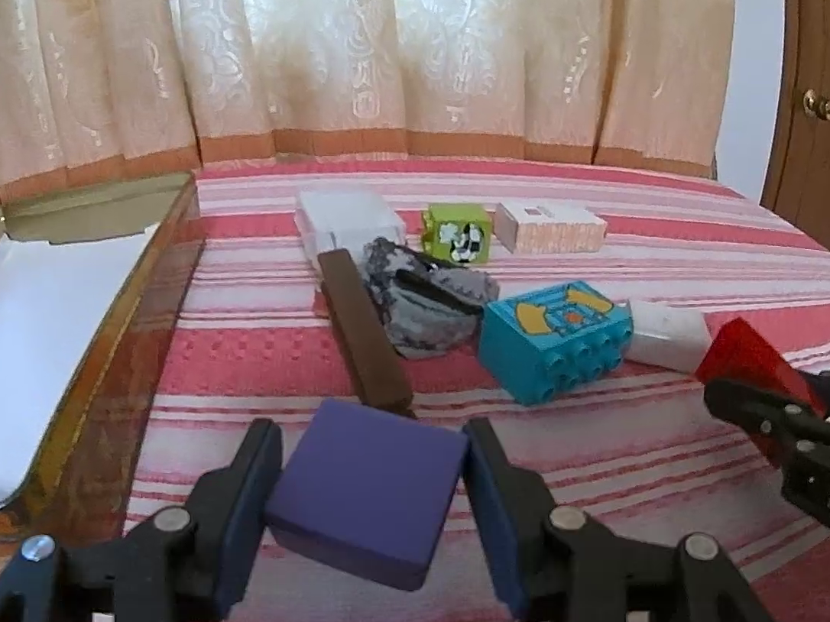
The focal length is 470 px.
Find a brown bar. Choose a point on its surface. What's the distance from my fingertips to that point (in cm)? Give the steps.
Where the fingertips would meet: at (369, 434), depth ~ 13.1 cm
Brown bar: at (364, 336), depth ~ 18.7 cm
Ahead = object depth - fingertip depth = 18.7 - 13.1 = 5.6 cm
Right of the fingertips ~ -0.2 cm
Down from the fingertips ~ -2.5 cm
Straight-line distance = sqrt(ahead**2 + right**2 + down**2) = sqrt(5.6**2 + (-0.2)**2 + (-2.5)**2) = 6.1 cm
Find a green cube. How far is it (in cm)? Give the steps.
Location: (458, 233)
Opposite edges: (423, 233), (492, 234)
Apparent size = sqrt((492 - 423)**2 + (234 - 233)**2) = 69 px
True size ~ 4.5 cm
Distance from the camera = focal length * true size / apparent size = 470 * 4.5 / 69 = 30.7 cm
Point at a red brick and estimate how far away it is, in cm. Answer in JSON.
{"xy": [754, 359], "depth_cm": 14.2}
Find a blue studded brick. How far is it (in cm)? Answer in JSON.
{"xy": [556, 344], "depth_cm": 17.9}
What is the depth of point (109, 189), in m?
0.314
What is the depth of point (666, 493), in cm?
14.5
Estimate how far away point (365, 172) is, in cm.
48.9
